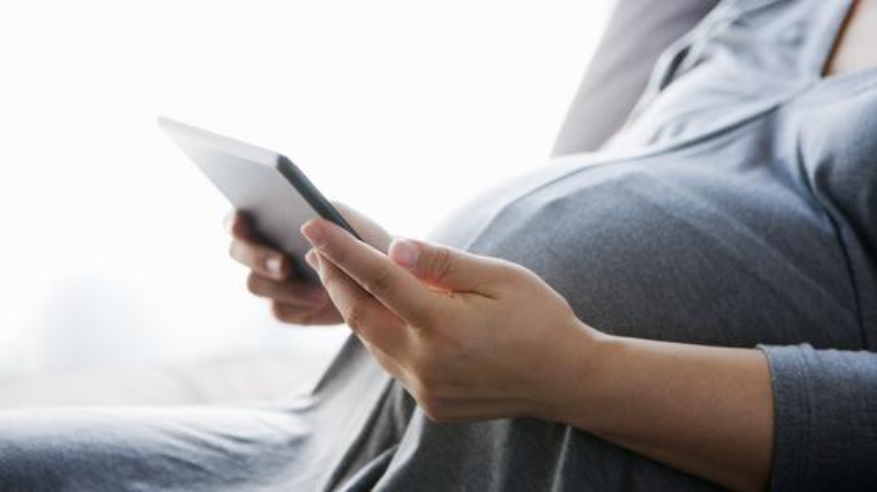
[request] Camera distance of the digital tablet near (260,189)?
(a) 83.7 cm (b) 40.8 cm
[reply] a
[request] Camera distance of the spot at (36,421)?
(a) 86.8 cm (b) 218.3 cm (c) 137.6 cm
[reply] a
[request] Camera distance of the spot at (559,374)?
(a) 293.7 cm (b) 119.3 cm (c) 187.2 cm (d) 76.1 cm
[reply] d
